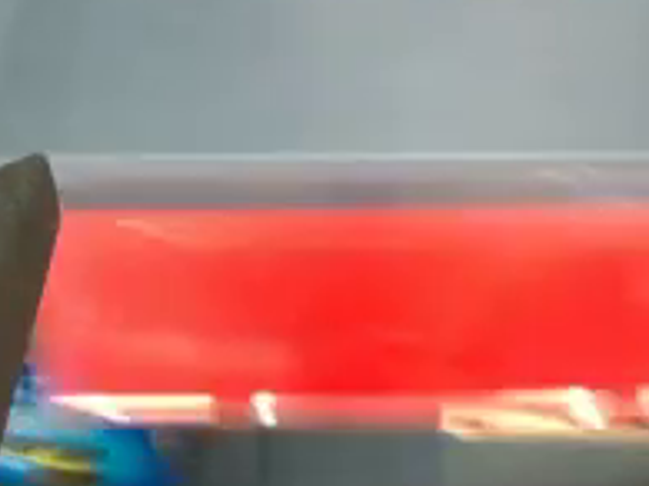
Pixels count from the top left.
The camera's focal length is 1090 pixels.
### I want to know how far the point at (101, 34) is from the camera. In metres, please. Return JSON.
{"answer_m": 0.221}

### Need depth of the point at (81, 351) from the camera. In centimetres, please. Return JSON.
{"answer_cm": 20.7}

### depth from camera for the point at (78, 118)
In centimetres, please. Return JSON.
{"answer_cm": 20.7}

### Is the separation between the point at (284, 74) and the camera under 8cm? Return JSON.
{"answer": false}

